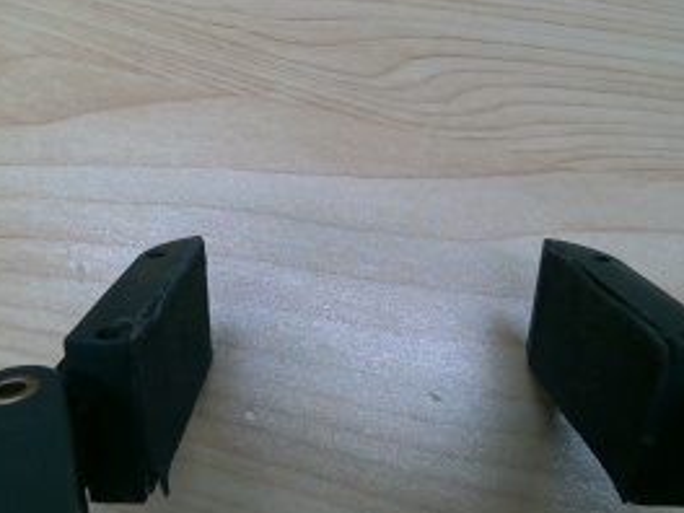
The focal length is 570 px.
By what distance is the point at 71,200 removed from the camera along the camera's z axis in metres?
0.121

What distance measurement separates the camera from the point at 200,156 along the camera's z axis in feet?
0.420

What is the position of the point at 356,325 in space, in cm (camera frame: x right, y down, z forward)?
(0.3, 1.3, 10.9)

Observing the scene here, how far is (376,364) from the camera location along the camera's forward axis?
0.105 meters

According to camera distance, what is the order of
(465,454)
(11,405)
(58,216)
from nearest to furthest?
(11,405) < (465,454) < (58,216)

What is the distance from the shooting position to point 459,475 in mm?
96

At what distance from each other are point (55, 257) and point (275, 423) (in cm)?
5.8

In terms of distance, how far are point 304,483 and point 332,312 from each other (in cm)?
3.2

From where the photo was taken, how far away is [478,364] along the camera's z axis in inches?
4.17

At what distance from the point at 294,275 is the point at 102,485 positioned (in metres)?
0.058

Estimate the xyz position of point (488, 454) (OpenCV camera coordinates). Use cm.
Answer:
(2.5, 3.4, 9.8)

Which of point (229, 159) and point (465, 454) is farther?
point (229, 159)

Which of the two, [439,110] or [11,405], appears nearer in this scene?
[11,405]

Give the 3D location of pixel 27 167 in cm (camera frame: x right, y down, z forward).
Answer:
(-7.1, -2.0, 12.5)

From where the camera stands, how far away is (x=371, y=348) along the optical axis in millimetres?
107

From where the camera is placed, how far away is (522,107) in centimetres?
13.8

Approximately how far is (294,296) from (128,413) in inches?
2.11

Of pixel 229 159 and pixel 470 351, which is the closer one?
pixel 470 351

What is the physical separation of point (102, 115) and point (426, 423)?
0.102 m

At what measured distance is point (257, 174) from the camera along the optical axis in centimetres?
12.6

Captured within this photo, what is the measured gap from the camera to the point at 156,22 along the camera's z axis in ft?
0.492

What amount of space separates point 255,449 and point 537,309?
54 millimetres

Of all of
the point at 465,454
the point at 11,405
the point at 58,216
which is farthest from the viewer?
the point at 58,216
